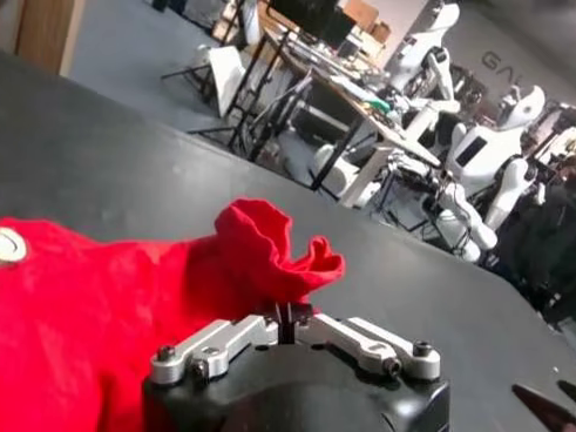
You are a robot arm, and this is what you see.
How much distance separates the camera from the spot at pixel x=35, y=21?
roughly 88.3 centimetres
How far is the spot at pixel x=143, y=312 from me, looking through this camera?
roughly 25.2 centimetres
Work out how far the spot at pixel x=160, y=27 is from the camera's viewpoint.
roughly 432.9 centimetres
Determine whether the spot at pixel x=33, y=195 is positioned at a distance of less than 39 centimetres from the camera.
yes
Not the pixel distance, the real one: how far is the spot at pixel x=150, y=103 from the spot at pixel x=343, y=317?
roughly 252.3 centimetres
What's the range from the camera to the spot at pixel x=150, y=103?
roughly 256.5 centimetres
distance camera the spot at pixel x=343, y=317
roughly 41.3 centimetres
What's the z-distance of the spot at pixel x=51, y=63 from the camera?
roughly 86.0 centimetres
